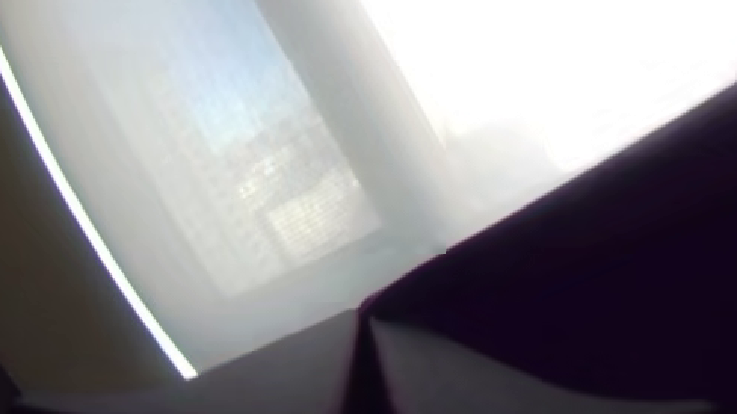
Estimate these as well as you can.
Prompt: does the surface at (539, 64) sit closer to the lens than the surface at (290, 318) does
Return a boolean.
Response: True

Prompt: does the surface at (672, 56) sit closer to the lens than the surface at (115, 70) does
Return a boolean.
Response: True

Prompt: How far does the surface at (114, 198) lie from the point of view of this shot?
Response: 896 millimetres

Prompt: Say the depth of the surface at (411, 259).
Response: 825 millimetres

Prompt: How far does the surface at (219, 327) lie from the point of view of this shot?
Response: 930 millimetres

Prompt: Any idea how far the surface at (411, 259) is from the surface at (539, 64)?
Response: 361 millimetres

